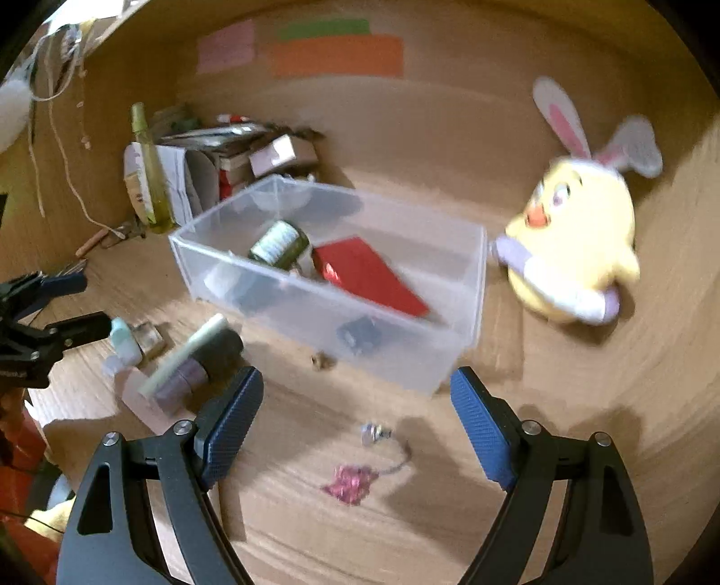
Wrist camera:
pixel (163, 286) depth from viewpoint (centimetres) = 27.0
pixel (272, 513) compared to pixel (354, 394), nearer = pixel (272, 513)
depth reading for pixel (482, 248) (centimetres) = 21.7
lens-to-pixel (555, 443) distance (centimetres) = 5.9
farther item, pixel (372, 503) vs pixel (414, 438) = pixel (414, 438)
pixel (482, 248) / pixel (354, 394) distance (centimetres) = 15.9
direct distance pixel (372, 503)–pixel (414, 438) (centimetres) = 5.4
